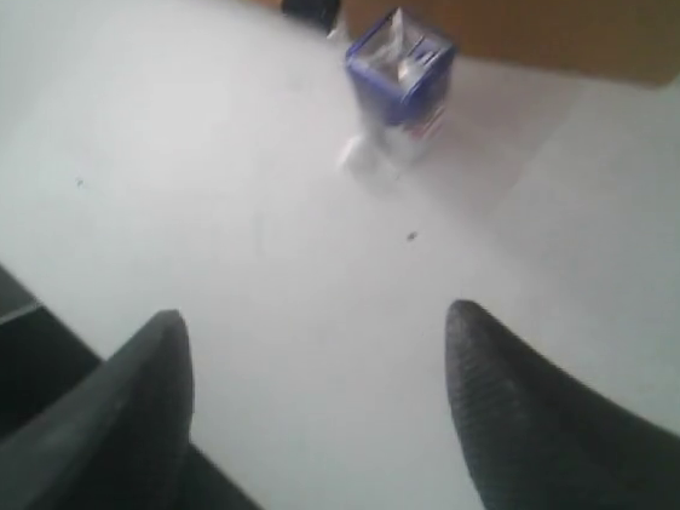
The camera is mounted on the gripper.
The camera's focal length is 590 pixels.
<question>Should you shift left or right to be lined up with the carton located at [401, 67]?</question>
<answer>right</answer>
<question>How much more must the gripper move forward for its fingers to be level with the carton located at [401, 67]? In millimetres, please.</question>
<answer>212 millimetres</answer>
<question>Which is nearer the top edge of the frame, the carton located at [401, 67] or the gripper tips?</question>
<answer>the carton located at [401, 67]</answer>
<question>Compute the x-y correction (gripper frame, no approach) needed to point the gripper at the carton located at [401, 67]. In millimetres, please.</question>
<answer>50 millimetres right, 27 millimetres up</answer>
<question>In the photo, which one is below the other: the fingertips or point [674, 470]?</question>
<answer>point [674, 470]</answer>
